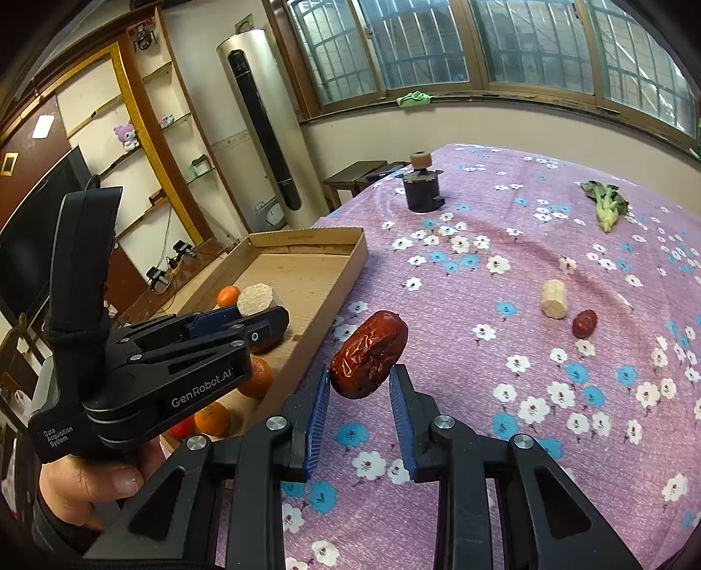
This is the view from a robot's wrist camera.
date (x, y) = (368, 353)
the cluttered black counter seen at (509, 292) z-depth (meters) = Not in the image
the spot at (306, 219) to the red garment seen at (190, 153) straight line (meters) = Not in this picture
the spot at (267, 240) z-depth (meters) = 0.39
